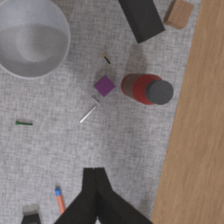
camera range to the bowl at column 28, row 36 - 26.3 cm
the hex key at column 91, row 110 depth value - 31.5 cm
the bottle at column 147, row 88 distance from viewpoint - 22.9 cm
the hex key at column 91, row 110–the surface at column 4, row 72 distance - 16.3 cm
